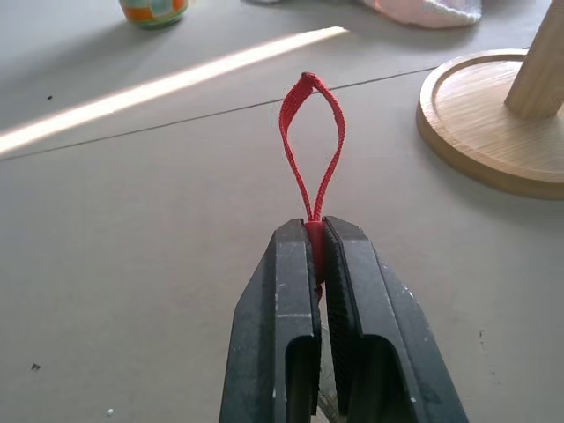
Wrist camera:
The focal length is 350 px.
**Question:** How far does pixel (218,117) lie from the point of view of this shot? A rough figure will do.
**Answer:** Its depth is about 10in.

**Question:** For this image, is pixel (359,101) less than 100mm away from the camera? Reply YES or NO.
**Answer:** NO.

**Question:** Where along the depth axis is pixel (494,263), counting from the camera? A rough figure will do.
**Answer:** Around 6in.

